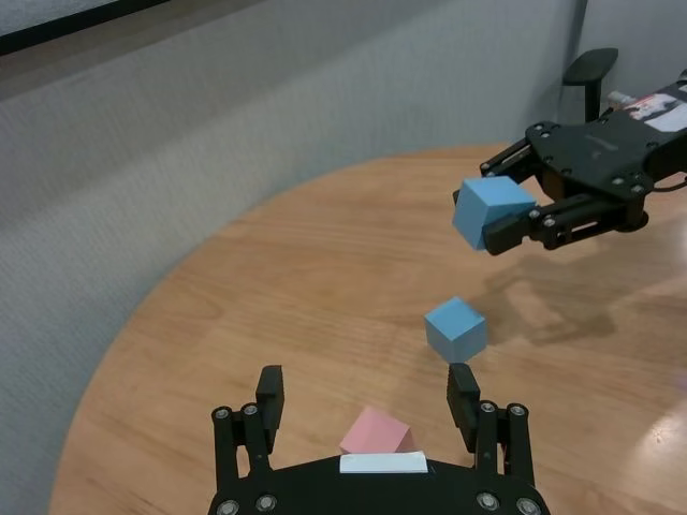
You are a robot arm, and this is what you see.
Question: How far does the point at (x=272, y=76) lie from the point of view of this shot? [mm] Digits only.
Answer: 514

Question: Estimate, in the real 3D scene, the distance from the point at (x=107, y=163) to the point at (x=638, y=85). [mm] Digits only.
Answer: 1331

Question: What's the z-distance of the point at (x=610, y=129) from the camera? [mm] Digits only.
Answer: 237

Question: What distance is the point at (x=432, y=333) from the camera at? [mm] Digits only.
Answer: 301

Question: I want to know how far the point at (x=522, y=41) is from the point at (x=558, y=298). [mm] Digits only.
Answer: 887

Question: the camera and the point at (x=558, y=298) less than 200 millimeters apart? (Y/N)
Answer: N.

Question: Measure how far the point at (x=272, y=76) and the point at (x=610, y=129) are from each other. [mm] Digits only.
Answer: 394

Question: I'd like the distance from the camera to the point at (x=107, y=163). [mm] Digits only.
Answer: 407

